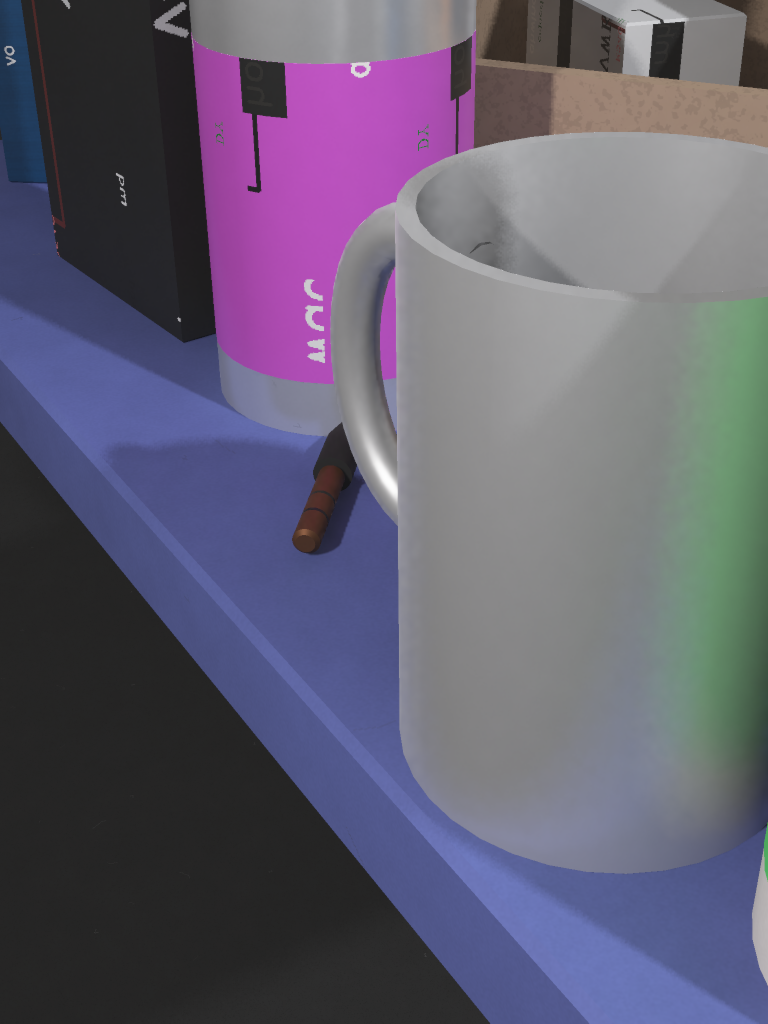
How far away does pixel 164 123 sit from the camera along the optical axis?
37.1 centimetres

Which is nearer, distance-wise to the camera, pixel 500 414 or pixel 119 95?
pixel 500 414

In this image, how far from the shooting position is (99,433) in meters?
0.359

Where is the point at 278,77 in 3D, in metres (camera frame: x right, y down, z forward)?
(-0.023, -0.096, 0.310)

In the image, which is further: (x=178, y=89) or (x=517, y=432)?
(x=178, y=89)

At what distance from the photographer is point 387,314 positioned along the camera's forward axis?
1.117 ft

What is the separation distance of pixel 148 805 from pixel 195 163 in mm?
1152

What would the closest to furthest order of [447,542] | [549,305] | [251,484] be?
1. [549,305]
2. [447,542]
3. [251,484]

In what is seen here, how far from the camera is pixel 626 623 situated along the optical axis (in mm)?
202

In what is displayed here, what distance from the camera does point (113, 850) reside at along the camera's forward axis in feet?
4.566

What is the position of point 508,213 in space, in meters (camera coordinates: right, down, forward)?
(0.021, -0.051, 0.237)

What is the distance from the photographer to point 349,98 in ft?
1.020

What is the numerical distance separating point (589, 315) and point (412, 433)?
1.66 inches

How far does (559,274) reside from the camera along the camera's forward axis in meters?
0.247

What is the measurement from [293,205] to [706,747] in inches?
6.64

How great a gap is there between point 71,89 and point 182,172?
0.058 meters

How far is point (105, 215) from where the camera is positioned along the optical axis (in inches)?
16.53

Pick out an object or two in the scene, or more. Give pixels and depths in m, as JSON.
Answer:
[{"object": "plug", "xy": [325, 490], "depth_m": 0.318}]
